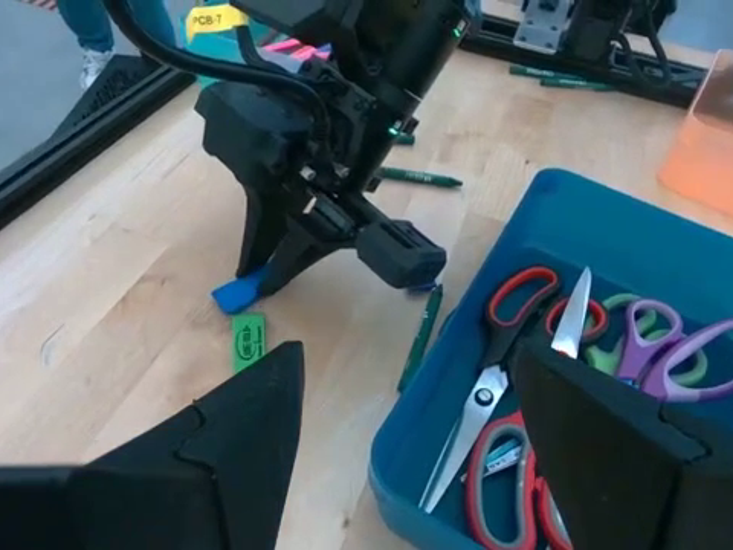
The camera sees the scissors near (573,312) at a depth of 0.31m.
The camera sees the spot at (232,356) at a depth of 0.29m.
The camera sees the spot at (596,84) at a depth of 0.55m.
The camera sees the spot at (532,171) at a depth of 0.44m.
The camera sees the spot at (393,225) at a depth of 0.28m.
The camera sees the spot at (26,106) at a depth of 1.88m.
